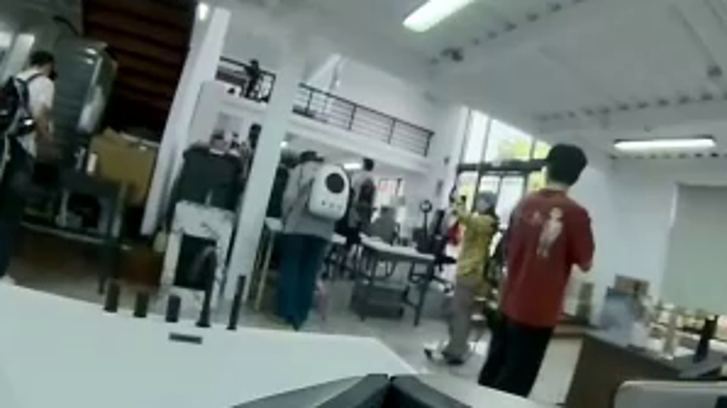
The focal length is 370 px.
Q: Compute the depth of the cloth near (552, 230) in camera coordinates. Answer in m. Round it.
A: About 1.57 metres.
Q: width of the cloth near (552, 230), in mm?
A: Something like 393 millimetres.
